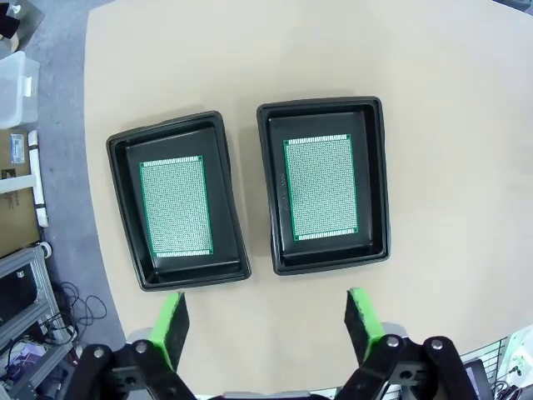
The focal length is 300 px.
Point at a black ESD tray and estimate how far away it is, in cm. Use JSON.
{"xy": [356, 117], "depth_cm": 33.0}
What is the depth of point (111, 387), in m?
0.087
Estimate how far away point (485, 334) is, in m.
0.395
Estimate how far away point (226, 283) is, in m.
0.369
